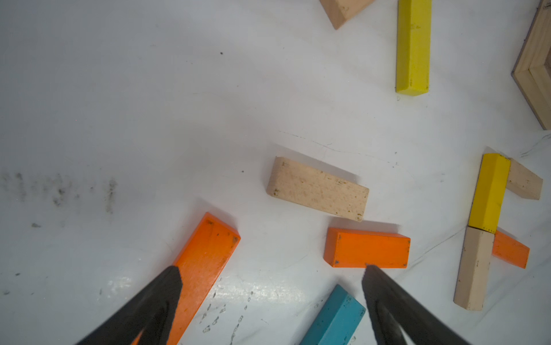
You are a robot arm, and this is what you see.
The gripper, to aim squarely at the teal block at <333, 319>, must move in the image down.
The sideways correction needed to align the end effector with the long orange block at <205, 257> is 4.5 centimetres left.
The approach-axis offset between the TCP and the long orange block at <205, 257> is 2.7 centimetres.
In the left-right direction, the short orange block at <368, 247> is displaced from the claw by 8.6 centimetres right.
